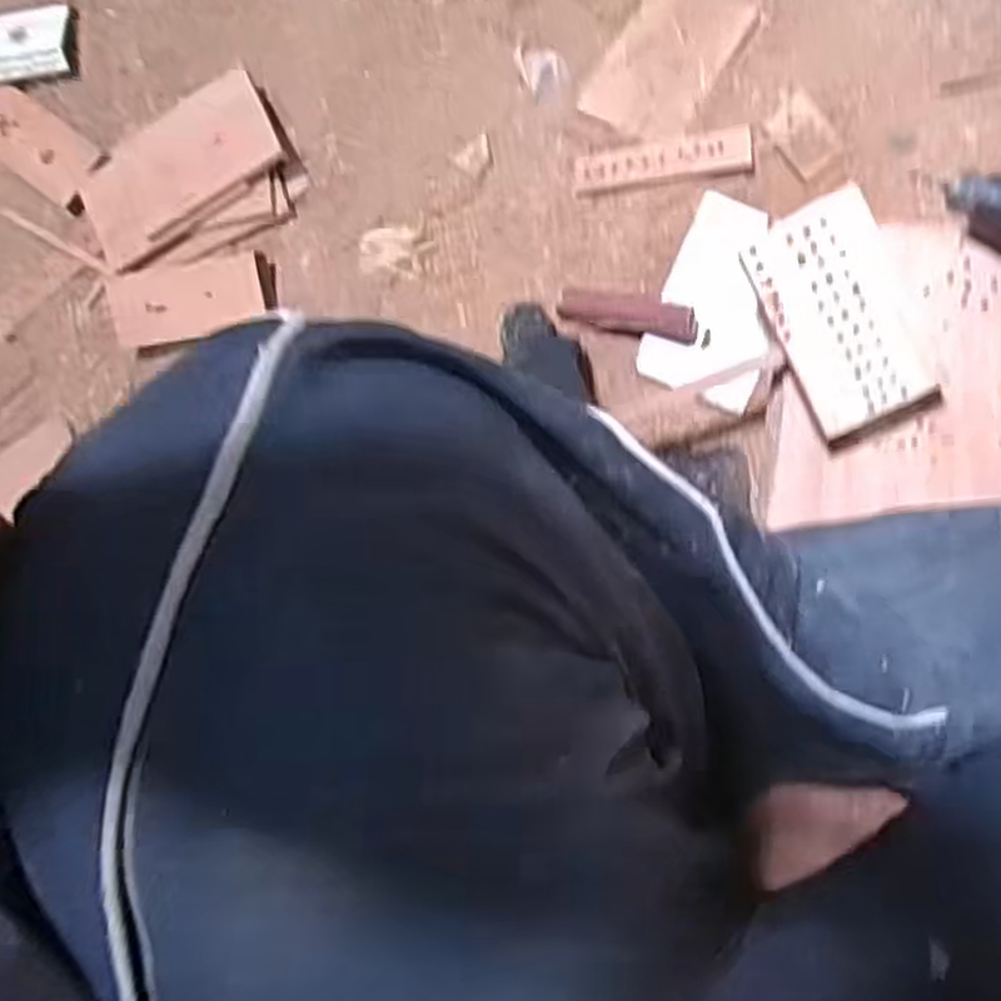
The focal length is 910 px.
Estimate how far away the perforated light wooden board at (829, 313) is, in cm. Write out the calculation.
Opposite edges: (794, 211), (884, 420)
Physical size ≈ 13.7 cm
Size in the image = √((884 − 794)² + (420 − 211)²) = 228 px
Distance = focal length × physical size ÷ size in the image = 910 × 13.7 ÷ 228 = 54.7 cm
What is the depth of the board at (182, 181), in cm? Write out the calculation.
Opposite edges: (92, 227), (268, 109)
Physical size ≈ 16.2 cm
Size in the image = √((268 − 92)² + (227 − 109)²) = 212 px
Distance = focal length × physical size ÷ size in the image = 910 × 16.2 ÷ 212 = 69.5 cm
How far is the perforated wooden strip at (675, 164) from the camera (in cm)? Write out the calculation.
Opposite edges: (572, 176), (754, 148)
Physical size ≈ 12.9 cm
Size in the image = √((754 − 572)² + (176 − 148)²) = 184 px
Distance = focal length × physical size ÷ size in the image = 910 × 12.9 ÷ 184 = 63.8 cm
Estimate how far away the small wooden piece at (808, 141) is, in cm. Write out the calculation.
Opposite edges: (778, 95), (834, 164)
Physical size ≈ 6.2 cm
Size in the image = √((834 − 778)² + (164 − 95)²) = 89 px
Distance = focal length × physical size ÷ size in the image = 910 × 6.2 ÷ 89 = 63.4 cm
